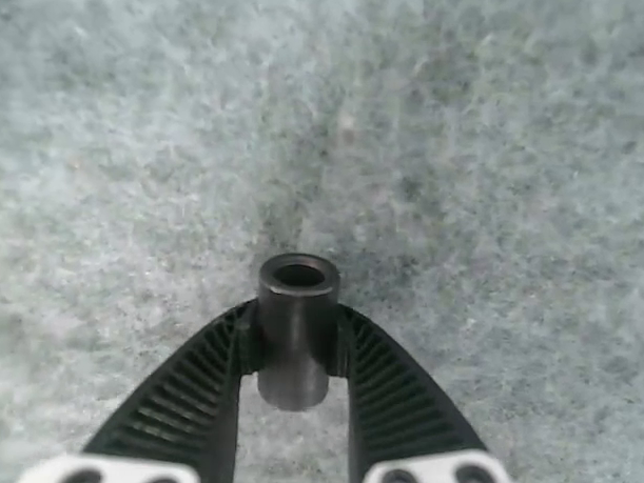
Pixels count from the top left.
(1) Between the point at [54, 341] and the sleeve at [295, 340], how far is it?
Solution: approximately 2.9 in
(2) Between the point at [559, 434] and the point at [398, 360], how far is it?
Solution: approximately 2.9 in
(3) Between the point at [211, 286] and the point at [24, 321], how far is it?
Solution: approximately 2.1 in
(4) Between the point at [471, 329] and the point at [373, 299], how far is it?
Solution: approximately 1.1 in
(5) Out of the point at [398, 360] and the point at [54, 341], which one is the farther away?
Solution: the point at [54, 341]
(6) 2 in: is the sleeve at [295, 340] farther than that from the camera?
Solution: yes
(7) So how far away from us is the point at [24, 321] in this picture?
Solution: approximately 5.3 in
